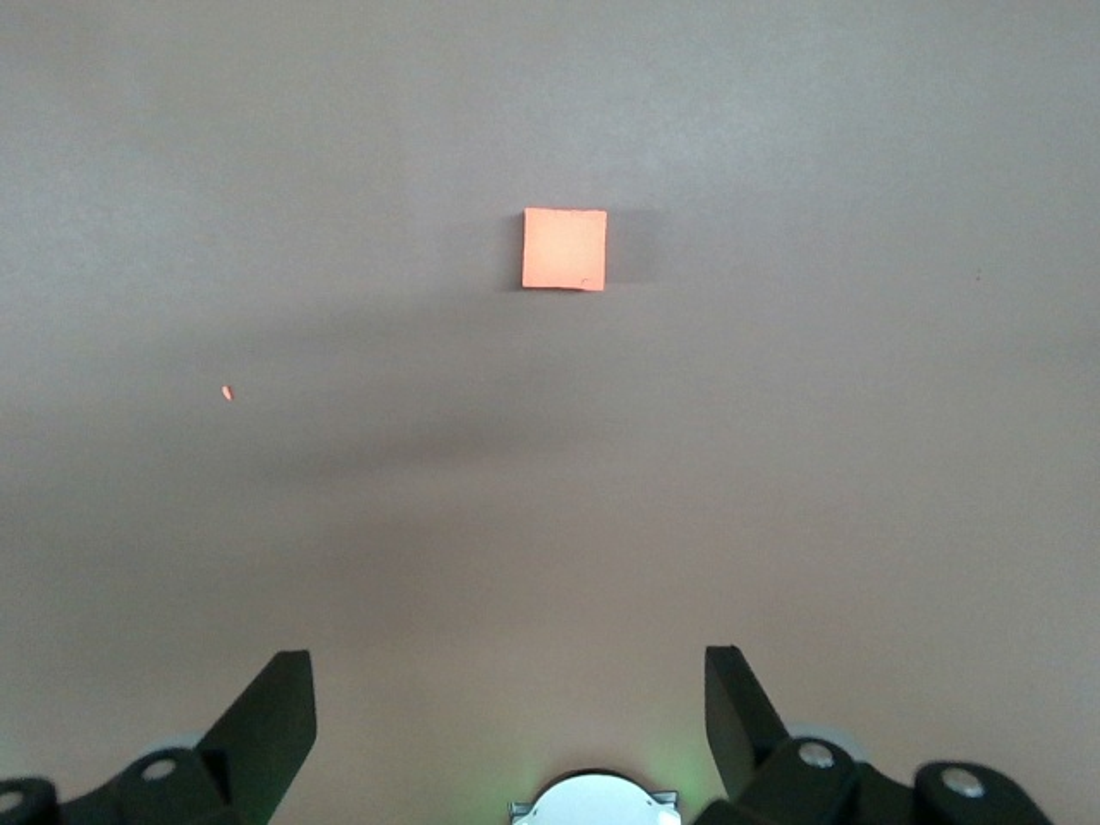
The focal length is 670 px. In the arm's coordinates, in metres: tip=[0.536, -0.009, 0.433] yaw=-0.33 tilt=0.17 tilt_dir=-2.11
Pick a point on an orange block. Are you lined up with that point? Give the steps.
Orange block: at (562, 239)
Spot straight below the gripper: (554, 340)
Offset right in the image ≈ 0.008 m
Offset up in the image ≈ 0.087 m
Image right, in the arm's axes = (cos(yaw), sin(yaw)) = (cos(-0.33), sin(-0.33)) = (0.946, -0.324)
Image up, in the arm's axes = (-sin(yaw), cos(yaw)) = (0.324, 0.946)
Move = offset right * image right + offset up * image up = 0.008 * (0.946, -0.324) + 0.087 * (0.324, 0.946) = (0.036, 0.080) m
Target = tip + move = (0.536, -0.009) + (0.036, 0.080) = (0.572, 0.071) m
Length of the move = sqrt(0.036^2 + 0.080^2) = 0.088 m
Lined up (within 0.02 m)? 0.088 >= 0.02, so no
